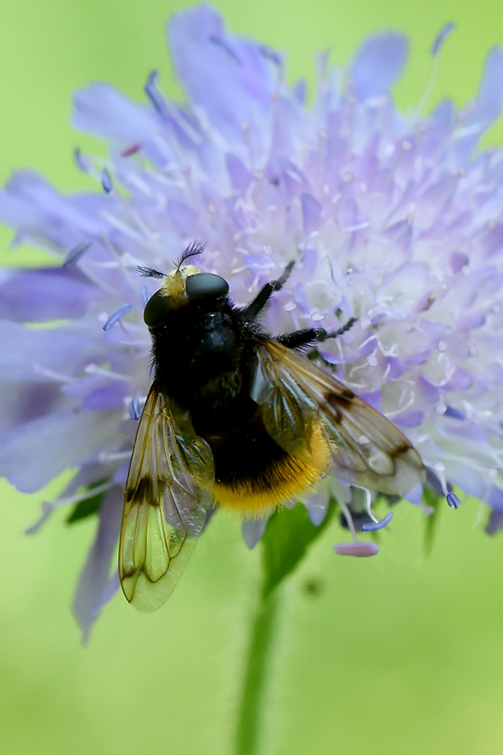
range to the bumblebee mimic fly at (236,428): 69 millimetres.
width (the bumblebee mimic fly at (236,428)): 15 millimetres.
